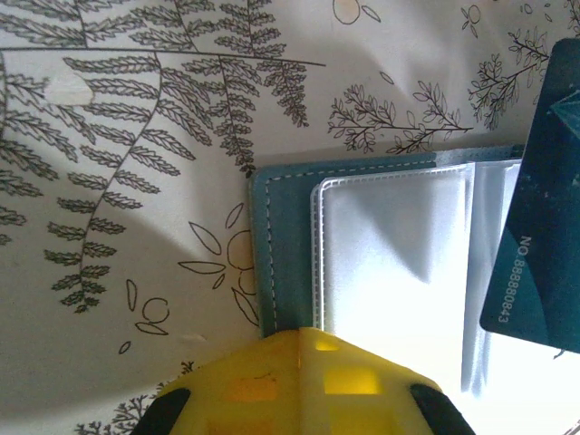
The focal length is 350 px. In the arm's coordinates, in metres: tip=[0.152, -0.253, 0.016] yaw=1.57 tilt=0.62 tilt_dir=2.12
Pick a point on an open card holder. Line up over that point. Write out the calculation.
Open card holder: pixel (283, 245)
Spot straight below the gripper: (292, 341)
Gap right in the image ≈ -0.004 m
Gap up in the image ≈ 0.028 m
Image right, in the arm's axes = (cos(yaw), sin(yaw)) = (cos(1.57), sin(1.57)) = (0.001, 1.000)
Image up, in the arm's axes = (-sin(yaw), cos(yaw)) = (-1.000, 0.001)
Move = gap right × image right + gap up × image up = -0.004 × (0.001, 1.000) + 0.028 × (-1.000, 0.001) = (-0.028, -0.004) m
New position = tip + move = (0.152, -0.253) + (-0.028, -0.004) = (0.124, -0.257) m
Length of the move = √((-0.028)² + (-0.004)²) = 0.028 m
Lined up to begin with (within 0.02 m)? 0.028 ≥ 0.02, so no
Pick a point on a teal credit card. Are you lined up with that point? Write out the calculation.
Teal credit card: pixel (536, 217)
Spot straight below the gripper: (292, 341)
Gap right in the image ≈ 0.064 m
Gap up in the image ≈ 0.032 m
Image right, in the arm's axes = (cos(yaw), sin(yaw)) = (cos(1.57), sin(1.57)) = (0.001, 1.000)
Image up, in the arm's axes = (-sin(yaw), cos(yaw)) = (-1.000, 0.001)
Move = gap right × image right + gap up × image up = 0.064 × (0.001, 1.000) + 0.032 × (-1.000, 0.001) = (-0.032, 0.064) m
New position = tip + move = (0.152, -0.253) + (-0.032, 0.064) = (0.120, -0.189) m
Length of the move = √((-0.032)² + 0.064²) = 0.072 m
Lined up (within 0.02 m)? 0.072 ≥ 0.02, so no
